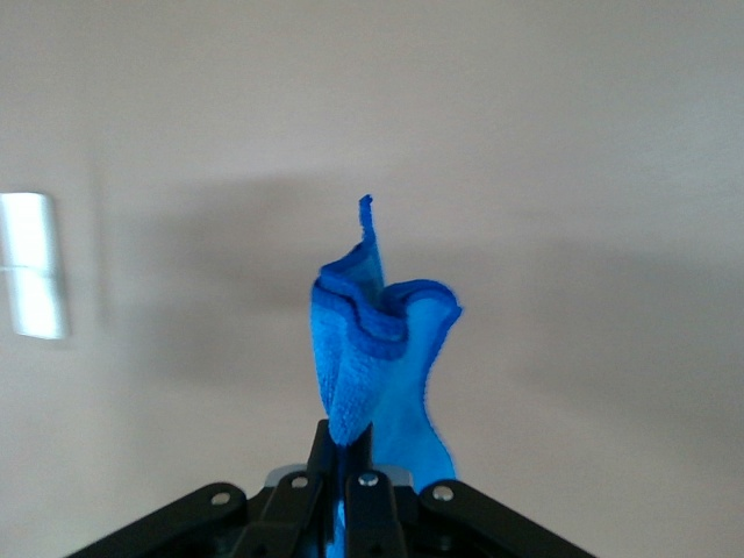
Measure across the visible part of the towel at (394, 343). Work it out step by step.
True size ≈ 4.7 cm
Edge pixels: (313, 340), (440, 345)
Apparent size = sqrt((440 - 313)^2 + (345 - 340)^2) = 127 px
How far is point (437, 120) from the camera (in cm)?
42.7
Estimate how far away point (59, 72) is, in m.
0.651
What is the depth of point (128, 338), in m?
0.664
